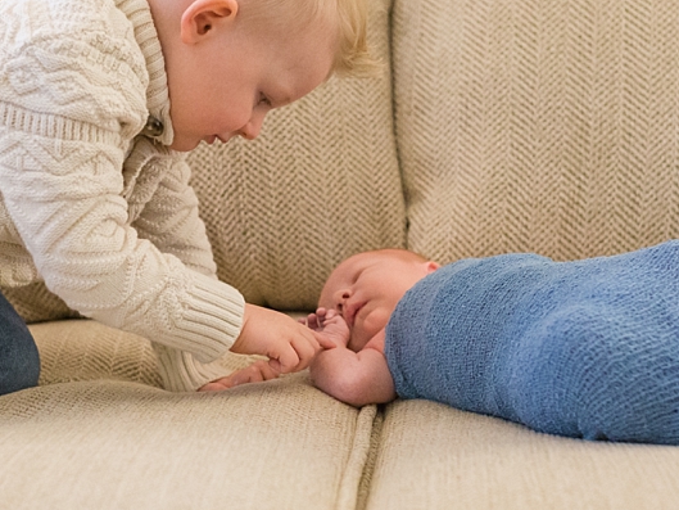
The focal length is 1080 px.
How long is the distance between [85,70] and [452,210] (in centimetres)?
56

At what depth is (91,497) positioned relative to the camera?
0.77 meters

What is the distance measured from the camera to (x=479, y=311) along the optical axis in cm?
110

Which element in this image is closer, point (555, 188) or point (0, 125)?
point (0, 125)

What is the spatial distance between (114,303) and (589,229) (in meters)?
0.64

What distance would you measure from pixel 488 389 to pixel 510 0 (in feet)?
1.90

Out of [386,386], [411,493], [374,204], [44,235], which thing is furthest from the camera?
[374,204]

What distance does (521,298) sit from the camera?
107 centimetres

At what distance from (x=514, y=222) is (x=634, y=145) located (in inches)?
6.8

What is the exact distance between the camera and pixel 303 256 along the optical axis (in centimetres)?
138

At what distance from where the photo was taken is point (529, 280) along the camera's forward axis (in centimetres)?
110

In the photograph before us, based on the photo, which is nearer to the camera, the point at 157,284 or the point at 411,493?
the point at 411,493

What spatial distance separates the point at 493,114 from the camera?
4.52 ft

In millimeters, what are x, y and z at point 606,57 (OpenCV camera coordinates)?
(330, -246, 1374)

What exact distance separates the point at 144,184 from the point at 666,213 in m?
0.64

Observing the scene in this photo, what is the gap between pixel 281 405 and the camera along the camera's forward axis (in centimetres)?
106

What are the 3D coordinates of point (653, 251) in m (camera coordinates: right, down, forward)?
(0.30, 0.00, 1.06)

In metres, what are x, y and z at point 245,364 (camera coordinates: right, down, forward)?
(-0.12, 0.13, 1.33)

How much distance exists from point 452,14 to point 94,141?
0.60 meters

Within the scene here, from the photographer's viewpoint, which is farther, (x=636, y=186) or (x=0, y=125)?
(x=636, y=186)

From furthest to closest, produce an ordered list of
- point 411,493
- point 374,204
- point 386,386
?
point 374,204 → point 386,386 → point 411,493

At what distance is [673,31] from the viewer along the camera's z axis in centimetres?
138

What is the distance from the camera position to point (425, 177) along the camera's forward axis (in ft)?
4.63
